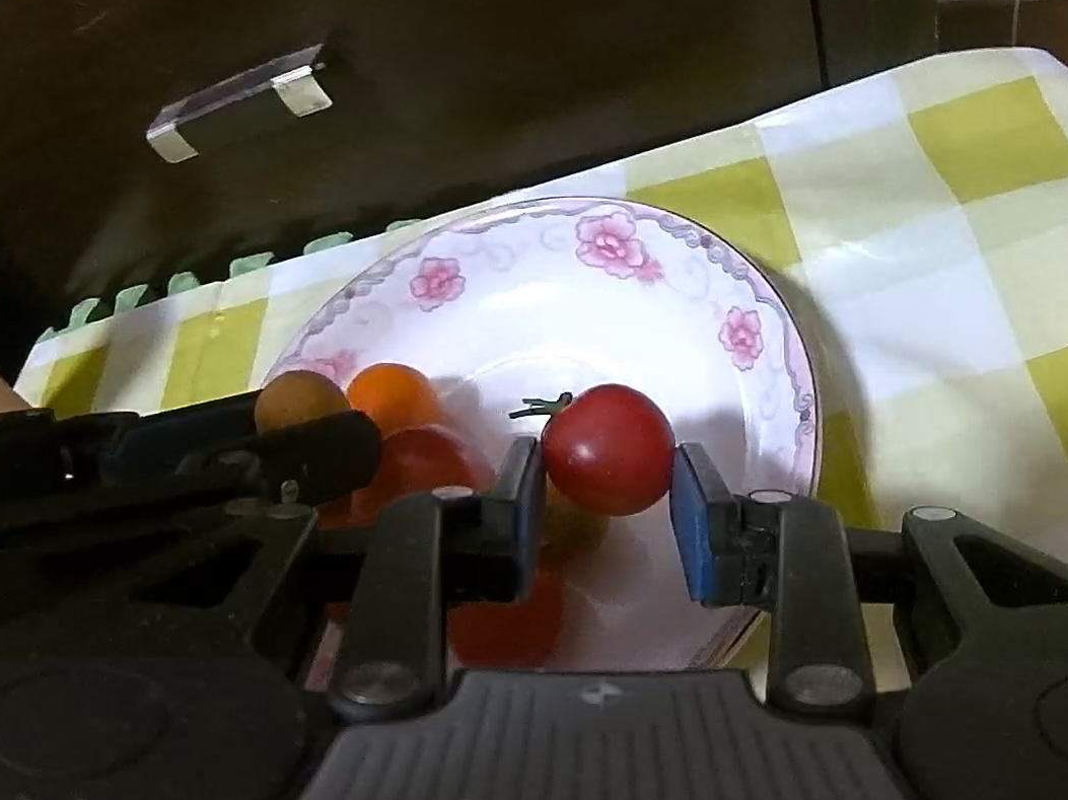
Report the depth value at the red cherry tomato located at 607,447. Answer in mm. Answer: Approx. 140 mm
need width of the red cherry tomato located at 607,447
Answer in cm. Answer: Approx. 2.5 cm
